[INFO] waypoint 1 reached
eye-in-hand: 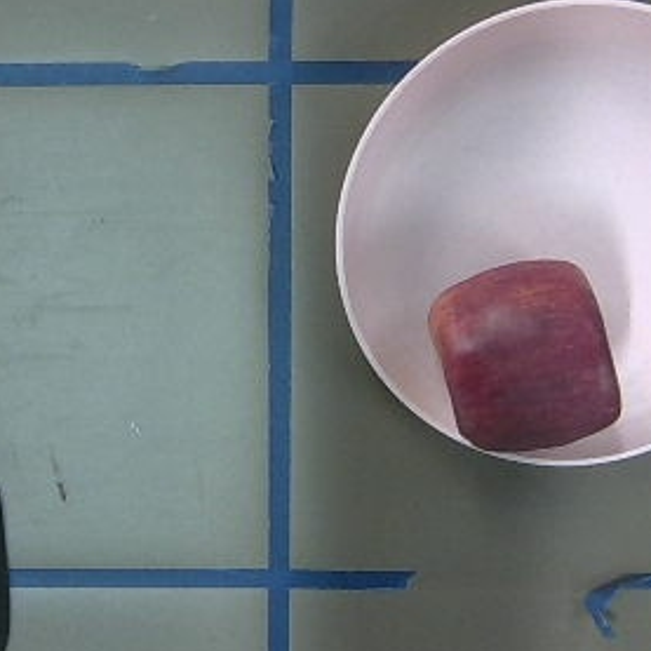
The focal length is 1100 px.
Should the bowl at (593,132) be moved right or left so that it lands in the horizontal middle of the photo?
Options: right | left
left
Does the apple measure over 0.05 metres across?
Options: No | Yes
Yes
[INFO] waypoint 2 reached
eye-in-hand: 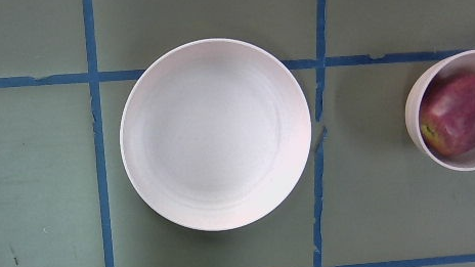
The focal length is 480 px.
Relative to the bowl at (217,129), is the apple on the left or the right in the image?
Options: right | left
right
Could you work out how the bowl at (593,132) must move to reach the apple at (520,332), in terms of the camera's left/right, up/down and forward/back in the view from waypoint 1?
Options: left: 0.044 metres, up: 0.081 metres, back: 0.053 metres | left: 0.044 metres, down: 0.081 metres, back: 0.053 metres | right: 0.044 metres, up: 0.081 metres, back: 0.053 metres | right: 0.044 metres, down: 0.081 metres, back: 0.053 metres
left: 0.044 metres, down: 0.081 metres, back: 0.053 metres
